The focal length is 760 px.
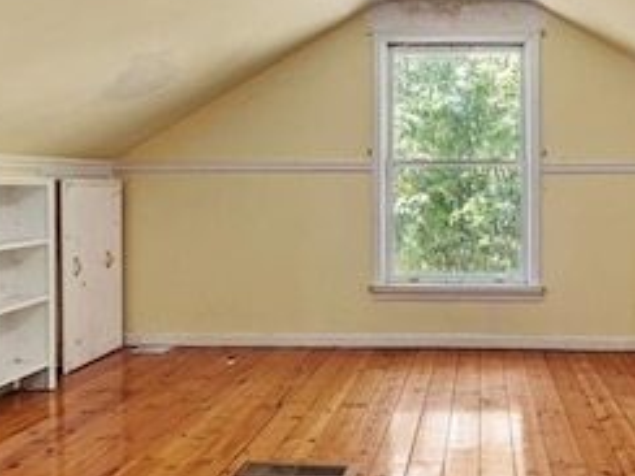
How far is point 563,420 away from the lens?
11.5ft

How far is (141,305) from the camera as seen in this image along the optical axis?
218 inches

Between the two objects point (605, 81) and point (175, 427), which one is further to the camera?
point (605, 81)

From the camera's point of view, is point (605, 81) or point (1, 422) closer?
point (1, 422)

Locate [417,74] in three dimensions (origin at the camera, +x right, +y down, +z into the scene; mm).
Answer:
(694, -1121, 5093)

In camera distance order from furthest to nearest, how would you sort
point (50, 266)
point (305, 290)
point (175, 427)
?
point (305, 290), point (50, 266), point (175, 427)

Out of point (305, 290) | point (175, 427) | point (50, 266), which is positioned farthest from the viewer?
point (305, 290)

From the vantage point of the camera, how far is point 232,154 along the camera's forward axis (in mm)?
5317

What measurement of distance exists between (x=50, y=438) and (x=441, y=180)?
8.95 feet

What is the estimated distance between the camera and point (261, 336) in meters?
5.35

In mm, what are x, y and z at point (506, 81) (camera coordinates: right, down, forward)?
(1281, -1058, 4957)

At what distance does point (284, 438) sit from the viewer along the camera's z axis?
352cm

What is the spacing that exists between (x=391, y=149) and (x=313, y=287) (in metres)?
1.07

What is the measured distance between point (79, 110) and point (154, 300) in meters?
1.72

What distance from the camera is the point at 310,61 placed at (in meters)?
5.15

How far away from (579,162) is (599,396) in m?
1.66

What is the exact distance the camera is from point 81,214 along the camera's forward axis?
4879 mm

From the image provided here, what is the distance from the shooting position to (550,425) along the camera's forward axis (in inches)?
136

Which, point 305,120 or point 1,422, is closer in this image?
point 1,422

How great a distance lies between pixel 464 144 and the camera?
505cm

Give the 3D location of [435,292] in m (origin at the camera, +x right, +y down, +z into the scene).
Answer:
(0.81, 0.36, 5.06)

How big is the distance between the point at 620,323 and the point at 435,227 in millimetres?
1387

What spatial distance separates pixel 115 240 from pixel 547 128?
2.93 m
